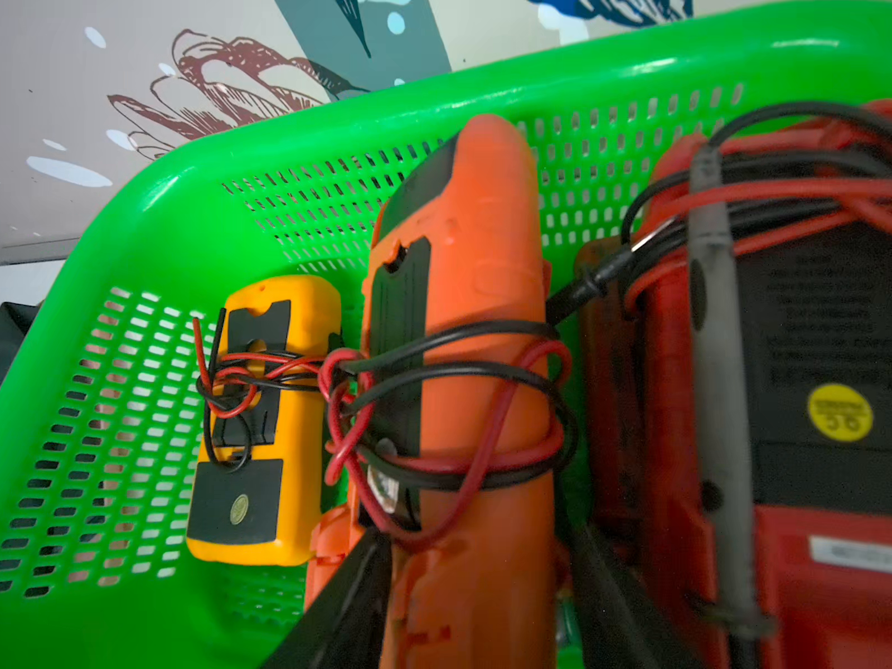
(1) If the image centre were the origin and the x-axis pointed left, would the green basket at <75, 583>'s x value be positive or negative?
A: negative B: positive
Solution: B
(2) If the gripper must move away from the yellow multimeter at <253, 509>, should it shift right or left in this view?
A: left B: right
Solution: B
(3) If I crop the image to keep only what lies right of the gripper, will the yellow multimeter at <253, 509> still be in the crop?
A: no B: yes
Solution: A
